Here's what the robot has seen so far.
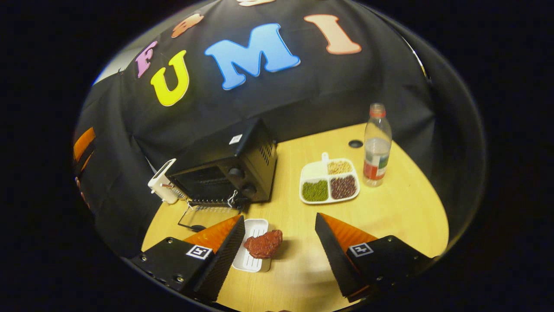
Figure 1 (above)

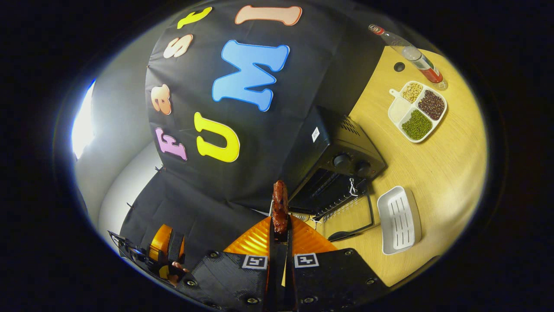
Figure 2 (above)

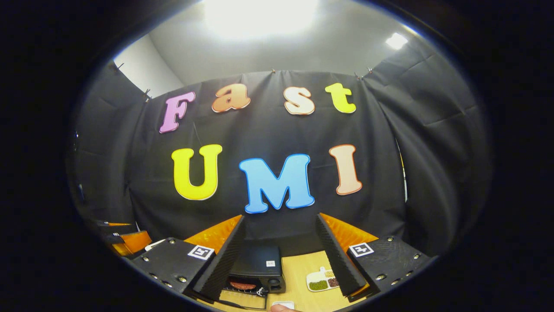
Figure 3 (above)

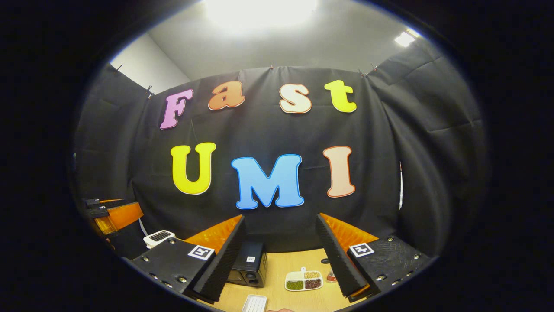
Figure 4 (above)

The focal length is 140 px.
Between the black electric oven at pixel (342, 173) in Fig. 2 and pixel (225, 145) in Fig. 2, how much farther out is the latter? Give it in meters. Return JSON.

{"result_m": 0.41}

